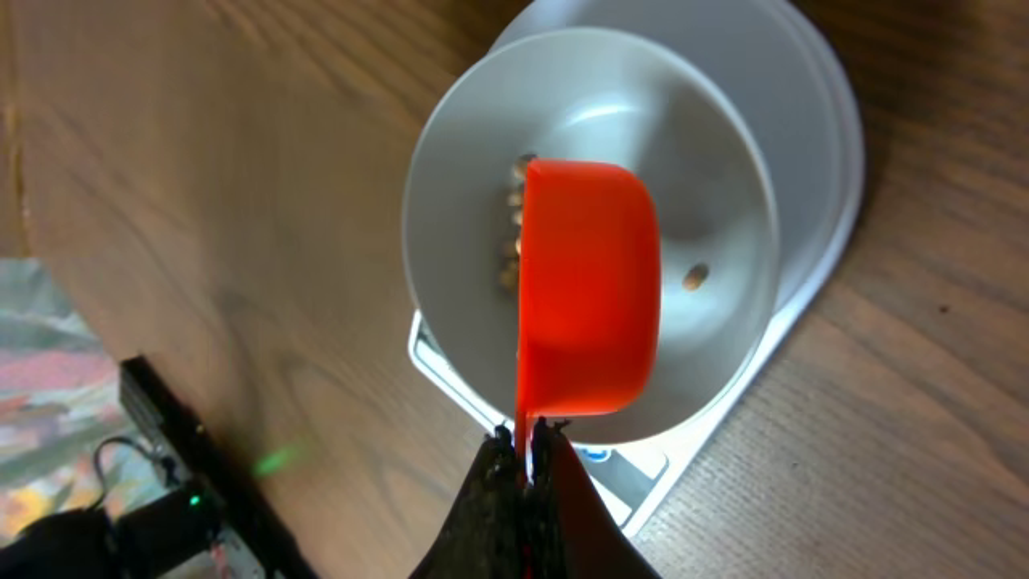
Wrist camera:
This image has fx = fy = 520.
How long would the scoop at (590,251) be if I held it up to a ruler?
Approx. 2.1 inches.
checking depth order, the scoop at (590,251) or the bowl nearer the camera?
The scoop.
What is the depth value of the scale?
Approx. 6.0 inches.
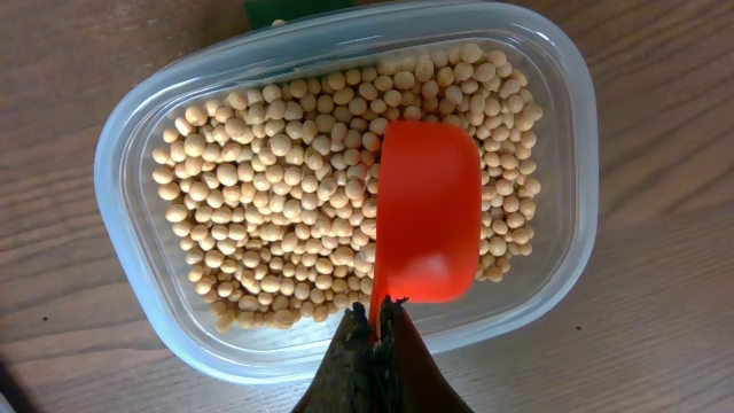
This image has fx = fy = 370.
What is the depth value of the scoop?
Approx. 4.2 inches.
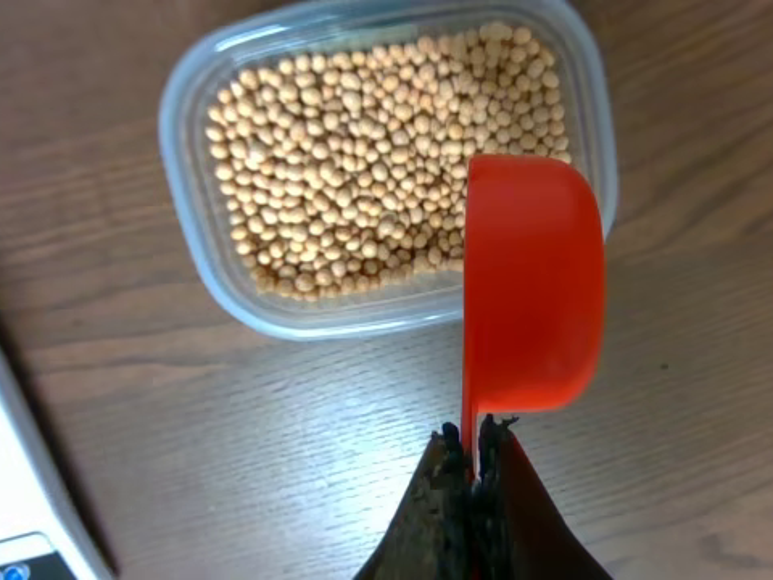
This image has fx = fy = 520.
What is the depth value of the scoop?
Approx. 4.1 inches.
